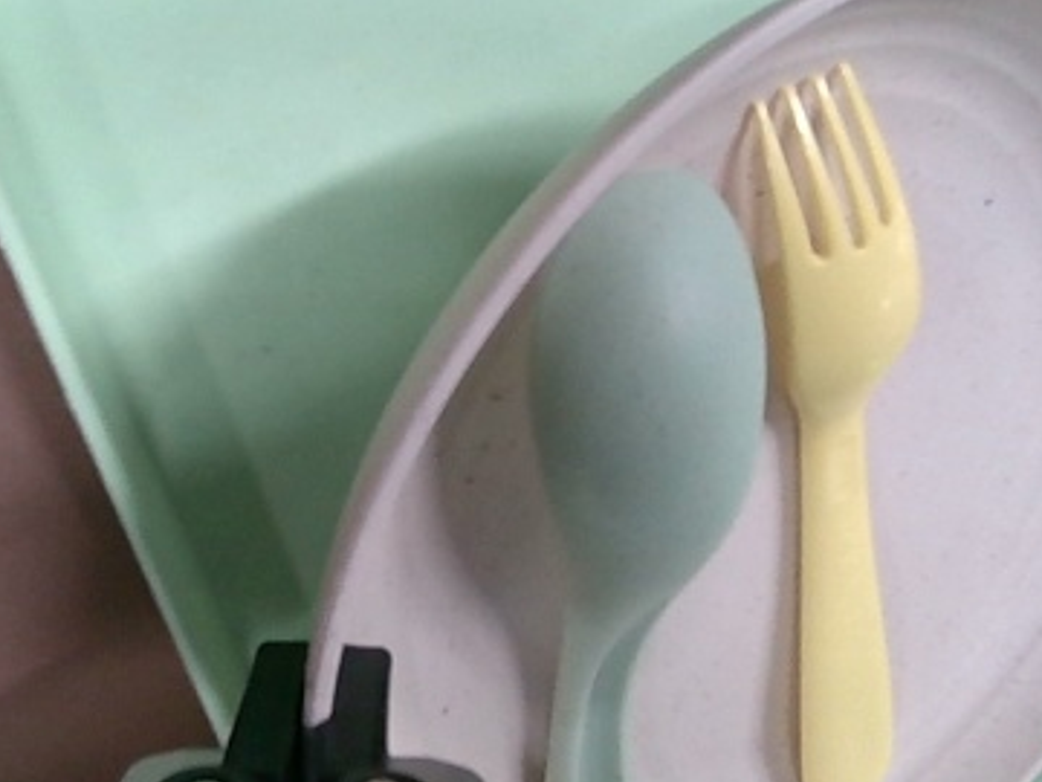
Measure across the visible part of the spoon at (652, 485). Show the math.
Actual span ≈ 2.9 cm
Edge pixels: (545, 485), (748, 485)
Apparent span = 748 − 545 = 203 px
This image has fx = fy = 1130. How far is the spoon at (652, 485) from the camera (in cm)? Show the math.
Distance = focal length × actual span / apparent span = 1130 × 2.9 / 203 = 16.1 cm
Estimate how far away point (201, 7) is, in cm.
18.1
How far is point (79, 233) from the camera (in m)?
0.18
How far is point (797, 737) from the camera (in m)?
0.21
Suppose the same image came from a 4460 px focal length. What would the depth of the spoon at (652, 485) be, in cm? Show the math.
Distance = focal length × actual span / apparent span = 4460 × 2.9 / 203 = 63.7 cm
